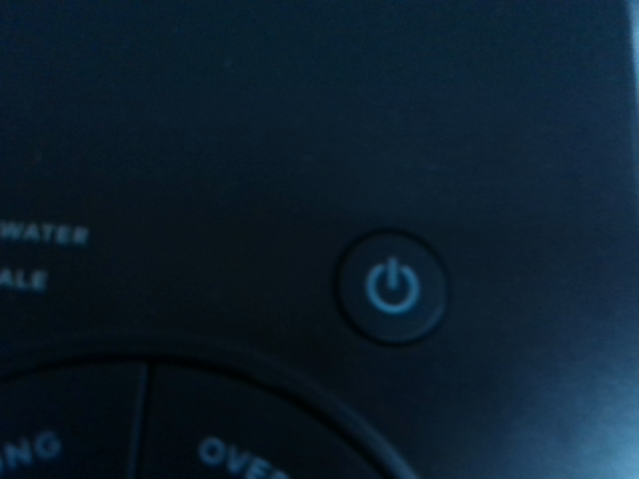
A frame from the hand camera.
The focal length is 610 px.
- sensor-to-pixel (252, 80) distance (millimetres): 69
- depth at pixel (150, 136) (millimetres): 65
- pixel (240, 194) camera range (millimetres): 65
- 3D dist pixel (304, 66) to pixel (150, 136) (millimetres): 19
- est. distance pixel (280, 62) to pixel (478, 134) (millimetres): 24
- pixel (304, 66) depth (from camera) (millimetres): 70
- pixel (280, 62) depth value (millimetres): 70
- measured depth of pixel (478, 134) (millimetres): 71
